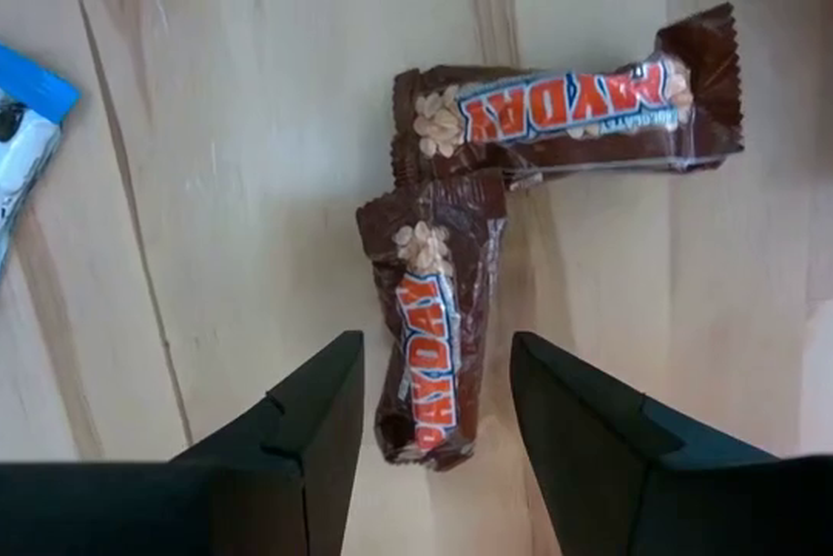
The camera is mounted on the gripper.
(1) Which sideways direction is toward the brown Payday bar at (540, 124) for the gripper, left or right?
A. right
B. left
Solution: A.
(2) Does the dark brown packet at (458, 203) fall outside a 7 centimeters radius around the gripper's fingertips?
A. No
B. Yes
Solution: A.
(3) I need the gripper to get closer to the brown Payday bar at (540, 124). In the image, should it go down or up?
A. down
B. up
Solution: B.
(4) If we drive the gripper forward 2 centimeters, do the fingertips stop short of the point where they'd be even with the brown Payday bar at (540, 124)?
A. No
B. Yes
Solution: B.
